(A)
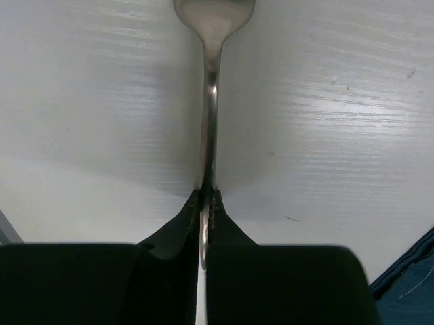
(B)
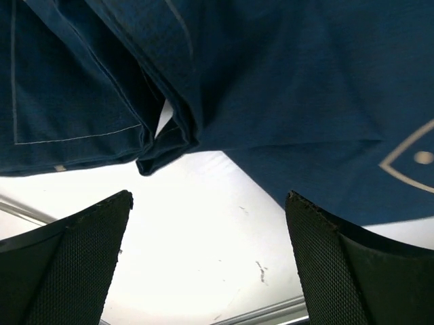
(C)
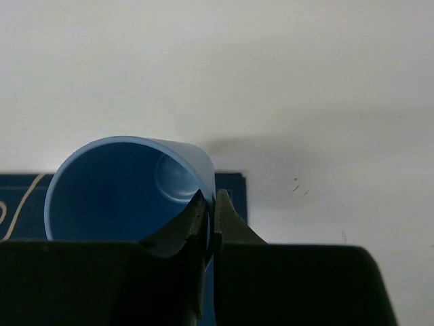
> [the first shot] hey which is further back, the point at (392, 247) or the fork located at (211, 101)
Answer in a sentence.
Between the point at (392, 247) and the fork located at (211, 101), the greater distance from the camera belongs to the point at (392, 247).
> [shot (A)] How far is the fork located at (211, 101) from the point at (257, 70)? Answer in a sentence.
In the real scene, the fork located at (211, 101) and the point at (257, 70) are separated by 2.1 cm, point to point.
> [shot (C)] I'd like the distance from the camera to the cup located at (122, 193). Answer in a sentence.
The camera's distance to the cup located at (122, 193) comes out to 18.2 cm.
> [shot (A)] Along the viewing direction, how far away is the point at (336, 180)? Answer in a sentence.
By my estimate, the point at (336, 180) is 14.1 cm from the camera.
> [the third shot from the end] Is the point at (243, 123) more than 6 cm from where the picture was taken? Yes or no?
Yes.
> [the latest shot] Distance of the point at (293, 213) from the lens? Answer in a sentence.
Looking through the camera, the point at (293, 213) is about 33.5 cm away.
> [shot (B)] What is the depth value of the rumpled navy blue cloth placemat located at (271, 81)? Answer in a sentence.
Relative to the camera, the rumpled navy blue cloth placemat located at (271, 81) sits at a depth of 19.0 cm.
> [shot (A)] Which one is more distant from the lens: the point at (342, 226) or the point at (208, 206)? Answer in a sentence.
Between the point at (342, 226) and the point at (208, 206), the one lying at greater depth is the point at (342, 226).
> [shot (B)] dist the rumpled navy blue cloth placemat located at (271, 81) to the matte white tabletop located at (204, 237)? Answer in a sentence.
The real-world distance between the rumpled navy blue cloth placemat located at (271, 81) and the matte white tabletop located at (204, 237) is approximately 17.7 cm.
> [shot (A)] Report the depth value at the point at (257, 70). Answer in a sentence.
The distance between the lens and the point at (257, 70) is 10.0 cm.
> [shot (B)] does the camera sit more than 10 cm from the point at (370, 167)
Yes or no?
Yes.
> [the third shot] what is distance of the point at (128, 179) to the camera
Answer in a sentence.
The z-distance from the camera to the point at (128, 179) is 18.8 cm.
